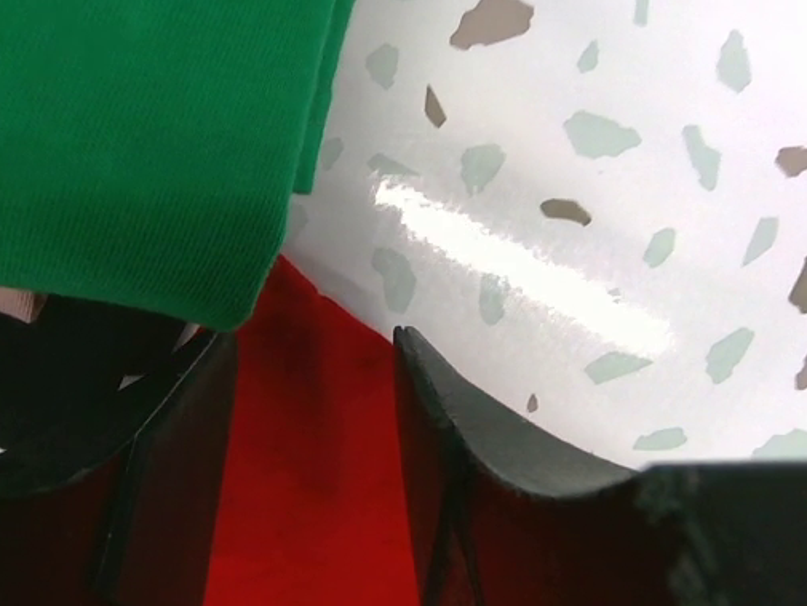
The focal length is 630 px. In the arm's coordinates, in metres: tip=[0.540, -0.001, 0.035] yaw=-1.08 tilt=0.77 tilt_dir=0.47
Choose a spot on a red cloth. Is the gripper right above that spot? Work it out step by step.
Red cloth: pixel (314, 541)
Where the gripper would land: (314, 322)
Error right in the picture ≈ 0.000 m
Error up in the picture ≈ -0.064 m
Picture right, in the arm's axes = (cos(yaw), sin(yaw)) = (cos(-1.08), sin(-1.08)) = (0.471, -0.882)
Picture up, in the arm's axes = (-sin(yaw), cos(yaw)) = (0.882, 0.471)
Move = error right × picture right + error up × picture up = 0.000 × (0.471, -0.882) + (-0.064) × (0.882, 0.471) = (-0.056, -0.030) m
New position = tip + move = (0.540, -0.001) + (-0.056, -0.030) = (0.484, -0.031) m
Length of the move = √((-0.056)² + (-0.030)²) = 0.064 m
Lined up (within 0.02 m)? 0.064 ≥ 0.02, so no
